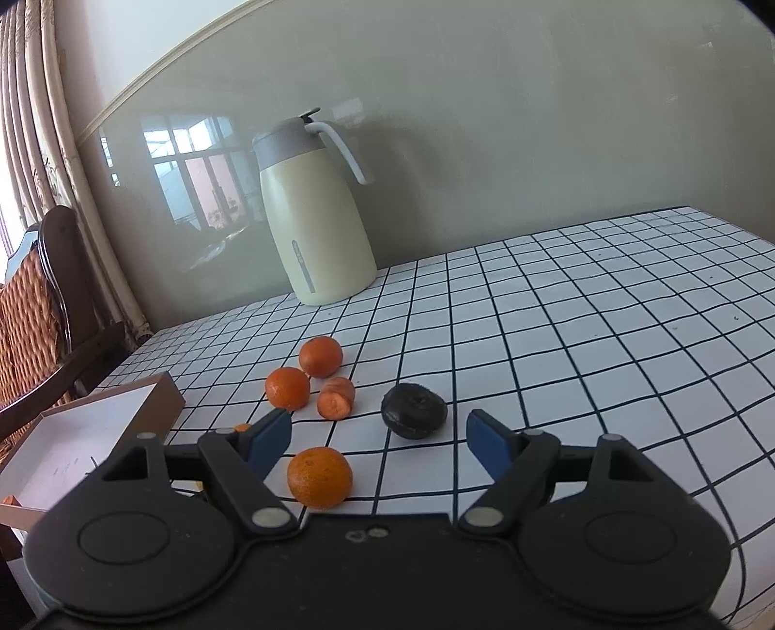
1. need width of the dark fruit at (413, 411)
Use a full sentence.
The real width of the dark fruit at (413, 411) is roughly 43 millimetres.
2. Report the depth value at the dark fruit at (413, 411). Use a full sentence.
The z-distance from the camera to the dark fruit at (413, 411) is 225 millimetres.
3. camera to the tablecloth at (606, 330) distance pls
Use a full sentence.
Seen from the camera, the tablecloth at (606, 330) lies at a depth of 264 millimetres.
4. Tell me how far it is between the orange at (320, 476) and the dark fruit at (413, 411). Use a full sentence.
A straight line from the orange at (320, 476) to the dark fruit at (413, 411) would be 72 millimetres long.
